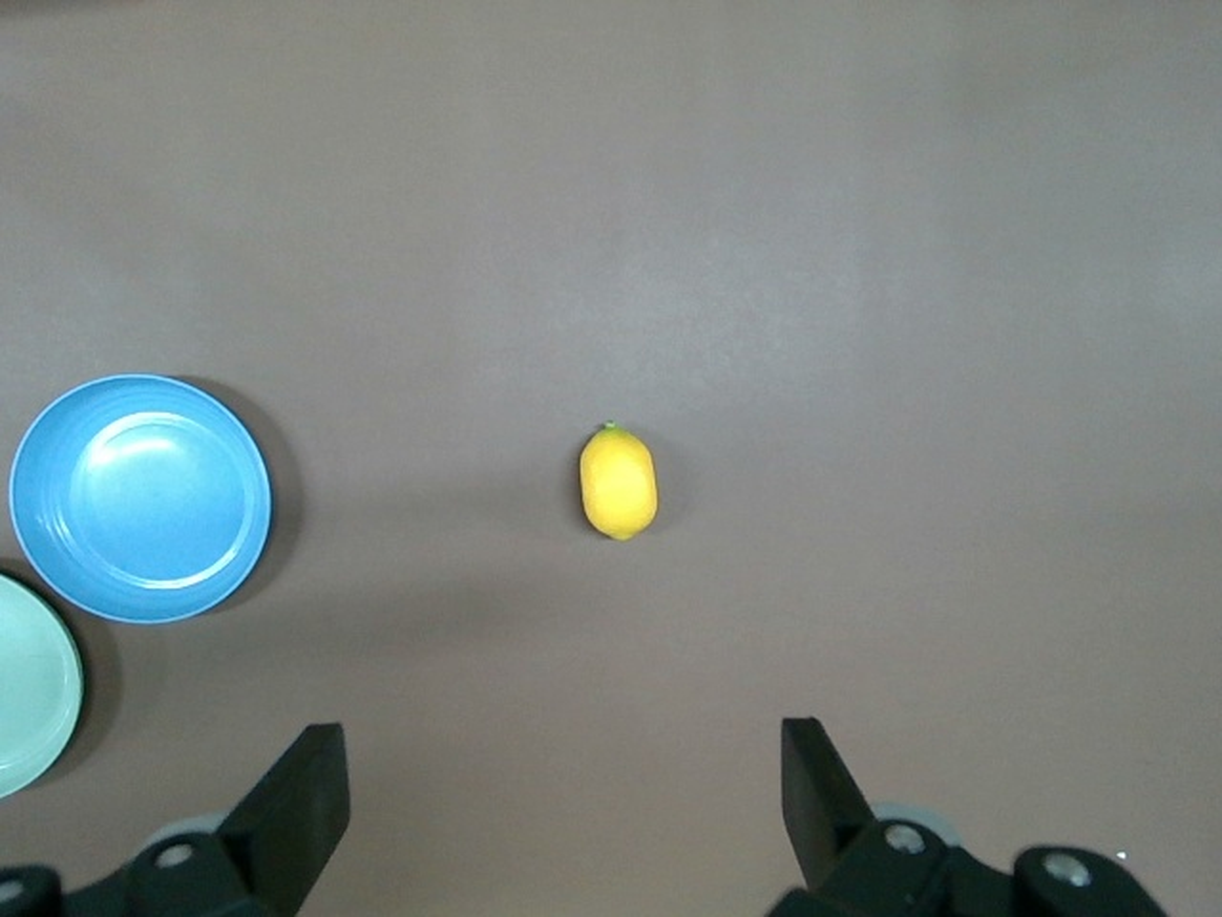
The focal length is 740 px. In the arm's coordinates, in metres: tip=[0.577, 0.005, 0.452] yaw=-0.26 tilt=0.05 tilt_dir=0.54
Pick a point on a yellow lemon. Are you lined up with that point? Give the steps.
Yellow lemon: at (617, 463)
Spot straight below the gripper: (579, 489)
Error right in the image ≈ 0.030 m
Error up in the image ≈ 0.027 m
Image right, in the arm's axes = (cos(yaw), sin(yaw)) = (cos(-0.26), sin(-0.26)) = (0.966, -0.257)
Image up, in the arm's axes = (-sin(yaw), cos(yaw)) = (0.257, 0.966)
Move = error right × image right + error up × image up = 0.030 × (0.966, -0.257) + 0.027 × (0.257, 0.966) = (0.036, 0.018) m
Goal = tip + move = (0.577, 0.005) + (0.036, 0.018) = (0.613, 0.023) m
Distance to move = √(0.036² + 0.018²) = 0.040 m
Lined up (within 0.02 m)? 0.040 ≥ 0.02, so no
